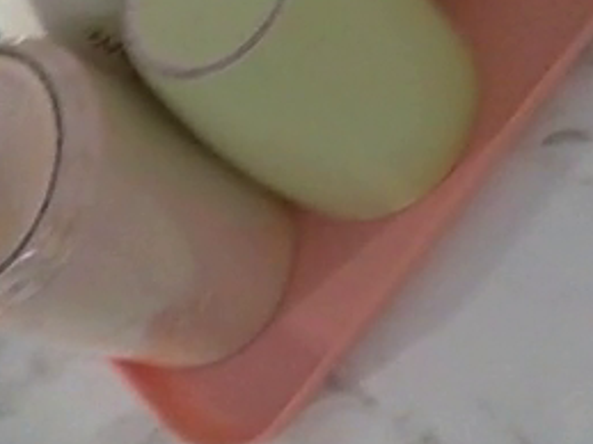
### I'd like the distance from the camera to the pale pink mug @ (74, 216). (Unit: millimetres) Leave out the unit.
229

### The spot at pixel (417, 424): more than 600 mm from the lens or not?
no

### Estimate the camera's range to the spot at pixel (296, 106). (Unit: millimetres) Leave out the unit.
240

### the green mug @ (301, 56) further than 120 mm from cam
yes

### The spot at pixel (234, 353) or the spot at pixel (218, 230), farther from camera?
spot at pixel (234, 353)

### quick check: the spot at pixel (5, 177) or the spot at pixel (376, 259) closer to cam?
spot at pixel (5, 177)

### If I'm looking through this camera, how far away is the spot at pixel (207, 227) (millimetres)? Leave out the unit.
276

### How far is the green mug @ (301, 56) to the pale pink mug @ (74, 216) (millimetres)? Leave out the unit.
71

